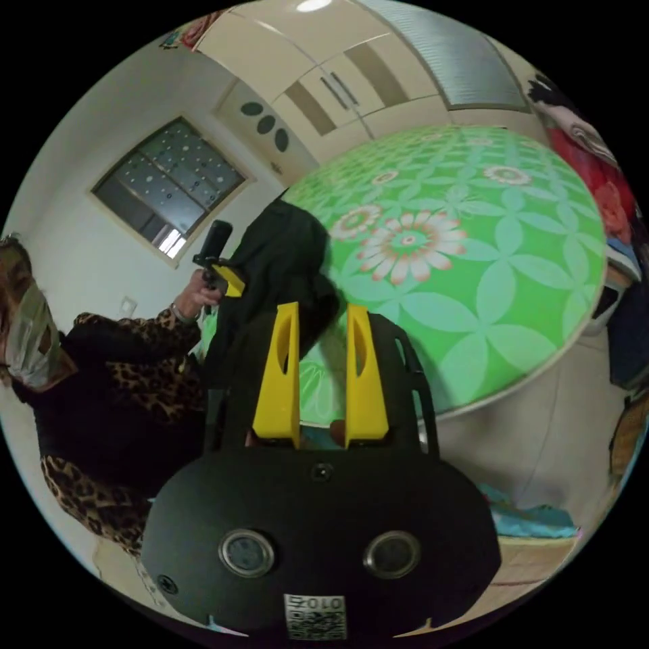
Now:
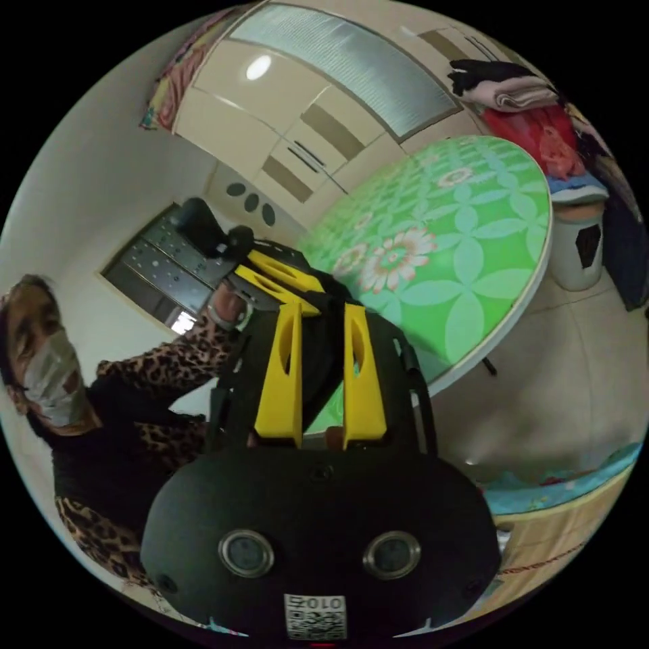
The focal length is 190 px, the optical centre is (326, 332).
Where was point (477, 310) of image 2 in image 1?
[481, 364]
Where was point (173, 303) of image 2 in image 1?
[163, 222]
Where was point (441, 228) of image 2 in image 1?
[475, 230]
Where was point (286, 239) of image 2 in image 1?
[294, 169]
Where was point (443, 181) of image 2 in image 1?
[492, 172]
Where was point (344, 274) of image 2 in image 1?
[344, 238]
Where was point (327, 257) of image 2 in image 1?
[332, 206]
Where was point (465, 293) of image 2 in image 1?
[477, 334]
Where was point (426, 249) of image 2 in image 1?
[450, 249]
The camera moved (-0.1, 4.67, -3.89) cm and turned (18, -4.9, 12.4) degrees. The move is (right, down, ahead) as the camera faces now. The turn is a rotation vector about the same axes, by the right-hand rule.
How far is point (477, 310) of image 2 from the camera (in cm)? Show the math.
Match in image 1: (481, 364)
Lens distortion: too large to triangulate
Estimated depth ≈ 12.8 cm
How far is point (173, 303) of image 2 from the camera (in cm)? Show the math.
Match in image 1: (163, 222)
Lens distortion: too large to triangulate
Estimated depth ≈ 214.3 cm
